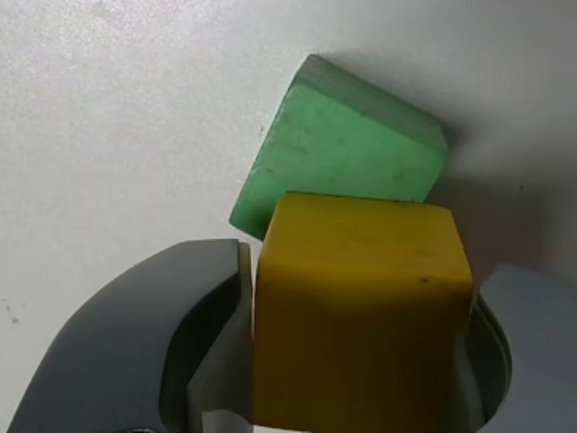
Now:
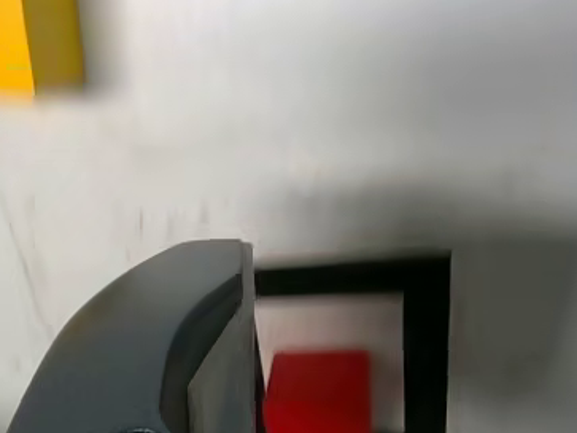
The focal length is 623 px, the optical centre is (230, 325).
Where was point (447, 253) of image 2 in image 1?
out of view
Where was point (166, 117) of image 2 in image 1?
out of view
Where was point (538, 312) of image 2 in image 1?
out of view
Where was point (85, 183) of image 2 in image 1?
out of view
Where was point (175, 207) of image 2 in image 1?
out of view
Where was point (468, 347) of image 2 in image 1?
out of view
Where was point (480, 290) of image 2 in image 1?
out of view
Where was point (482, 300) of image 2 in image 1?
out of view
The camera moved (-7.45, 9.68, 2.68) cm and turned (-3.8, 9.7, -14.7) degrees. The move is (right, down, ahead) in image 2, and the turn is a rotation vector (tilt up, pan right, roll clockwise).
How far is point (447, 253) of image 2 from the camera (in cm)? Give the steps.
Same point in image 1: out of view, so can't triangulate
Depth by eye ≈ 23.5 cm
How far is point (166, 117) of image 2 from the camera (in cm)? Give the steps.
Same point in image 1: out of view, so can't triangulate
Depth by eye ≈ 22.5 cm
